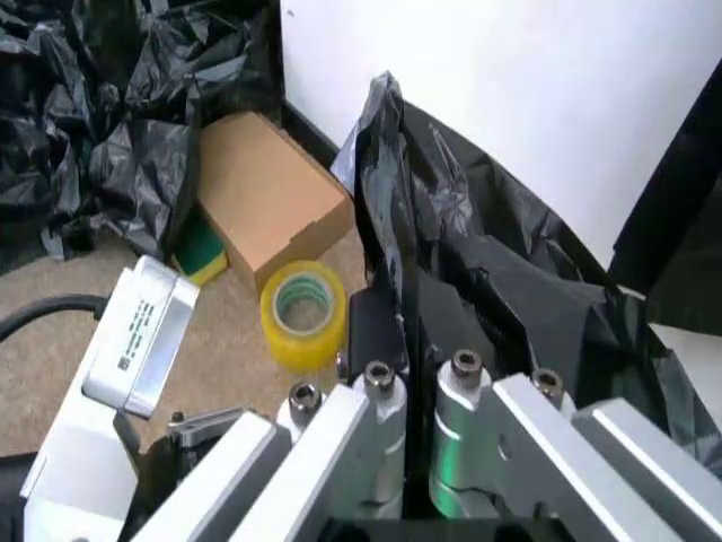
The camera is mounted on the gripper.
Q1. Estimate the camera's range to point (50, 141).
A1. 532 millimetres

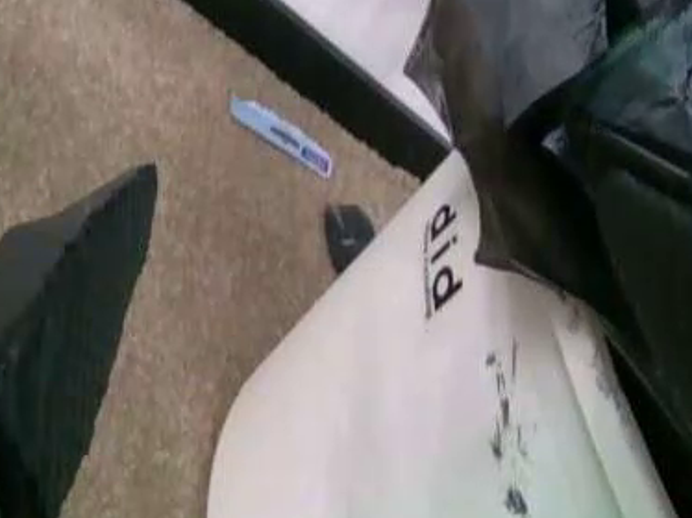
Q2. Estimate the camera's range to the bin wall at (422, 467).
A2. 225 millimetres

